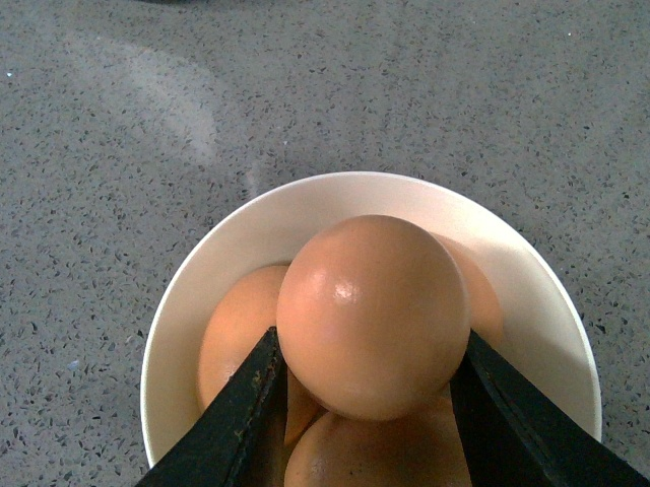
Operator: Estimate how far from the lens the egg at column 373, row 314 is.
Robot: About 7 cm
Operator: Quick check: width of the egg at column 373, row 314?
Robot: About 4 cm
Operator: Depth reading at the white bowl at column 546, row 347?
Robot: About 11 cm
